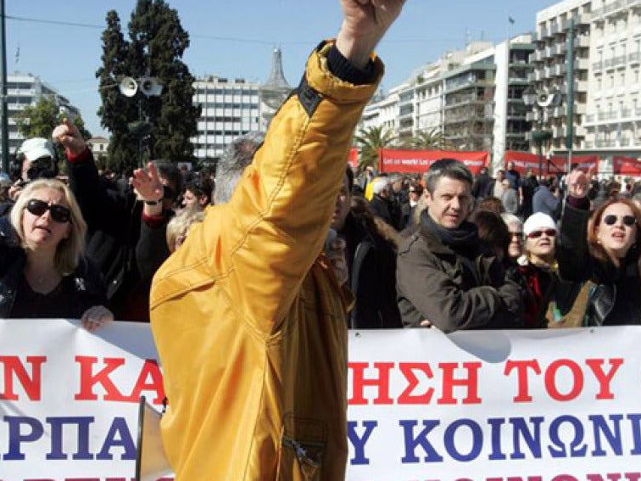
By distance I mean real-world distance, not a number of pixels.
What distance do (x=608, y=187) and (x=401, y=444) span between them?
1364 centimetres

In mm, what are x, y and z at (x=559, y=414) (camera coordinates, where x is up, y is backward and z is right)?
(-823, -3826, 1129)

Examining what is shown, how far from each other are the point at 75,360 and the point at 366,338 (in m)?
1.34

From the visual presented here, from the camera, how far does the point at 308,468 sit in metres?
1.72

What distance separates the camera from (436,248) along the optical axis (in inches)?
148

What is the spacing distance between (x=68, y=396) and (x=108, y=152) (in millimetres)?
53624

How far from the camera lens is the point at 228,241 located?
5.17 ft

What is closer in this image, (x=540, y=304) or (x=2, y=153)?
(x=540, y=304)

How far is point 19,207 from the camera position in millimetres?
3585

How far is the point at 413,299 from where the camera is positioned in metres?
3.70

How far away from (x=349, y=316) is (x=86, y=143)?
67.1 inches

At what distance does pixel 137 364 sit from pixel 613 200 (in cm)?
261

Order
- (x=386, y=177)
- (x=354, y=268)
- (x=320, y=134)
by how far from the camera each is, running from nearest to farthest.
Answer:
(x=320, y=134)
(x=354, y=268)
(x=386, y=177)

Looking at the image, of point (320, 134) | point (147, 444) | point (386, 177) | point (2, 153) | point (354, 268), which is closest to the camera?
point (320, 134)

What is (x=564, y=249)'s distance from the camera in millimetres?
4209

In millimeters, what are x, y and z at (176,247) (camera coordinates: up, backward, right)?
(-32, -3725, -672)

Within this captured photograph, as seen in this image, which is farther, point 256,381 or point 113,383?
point 113,383

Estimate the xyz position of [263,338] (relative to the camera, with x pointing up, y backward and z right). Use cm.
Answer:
(-20, -162, -12)

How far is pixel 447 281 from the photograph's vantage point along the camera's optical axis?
3.59 m

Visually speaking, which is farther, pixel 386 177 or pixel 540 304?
pixel 386 177

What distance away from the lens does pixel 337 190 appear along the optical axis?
1.47 m

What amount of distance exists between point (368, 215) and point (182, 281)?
123 inches

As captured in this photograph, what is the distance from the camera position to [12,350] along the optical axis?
11.6 ft
